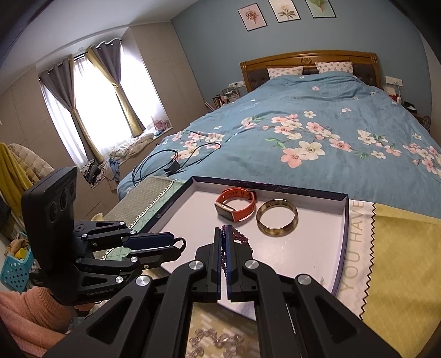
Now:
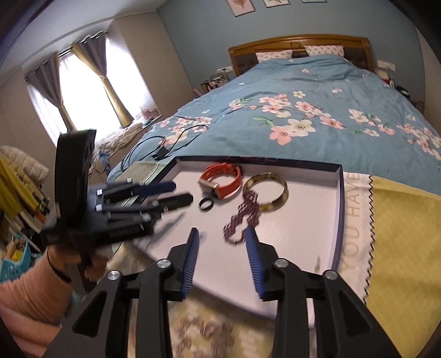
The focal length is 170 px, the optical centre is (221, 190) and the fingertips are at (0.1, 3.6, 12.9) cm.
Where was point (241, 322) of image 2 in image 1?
[251, 333]
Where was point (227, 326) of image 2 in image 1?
[239, 337]
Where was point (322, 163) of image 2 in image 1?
[330, 192]
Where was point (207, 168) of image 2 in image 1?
[223, 191]
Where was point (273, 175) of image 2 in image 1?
[285, 201]
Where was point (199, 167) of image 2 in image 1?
[214, 189]
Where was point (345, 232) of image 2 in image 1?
[347, 256]
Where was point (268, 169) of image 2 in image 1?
[280, 196]
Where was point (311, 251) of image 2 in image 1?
[315, 272]
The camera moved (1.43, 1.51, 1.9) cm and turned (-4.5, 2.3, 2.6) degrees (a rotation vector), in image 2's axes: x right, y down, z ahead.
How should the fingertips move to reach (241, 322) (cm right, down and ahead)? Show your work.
Same point in image 1: (251, 333)
Lens distortion: too large to triangulate
Estimated depth: about 12.4 cm
Right of the camera: about 1.9 cm
Down from the camera: about 12.4 cm
Offset = (right, down, depth) - fingertips = (1.9, 12.4, 12.4) - (0.1, 3.6, 12.9) = (1.8, 8.8, -0.5) cm
Between the fingers? no
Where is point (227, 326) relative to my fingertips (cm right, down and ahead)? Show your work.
Same point in image 1: (239, 337)
Lens distortion: too large to triangulate
Estimated depth: about 12.4 cm
Right of the camera: about 0.6 cm
Down from the camera: about 13.0 cm
Offset = (right, down, depth) - fingertips = (0.6, 13.0, 12.4) - (0.1, 3.6, 12.9) = (0.5, 9.4, -0.5) cm
Between the fingers? no
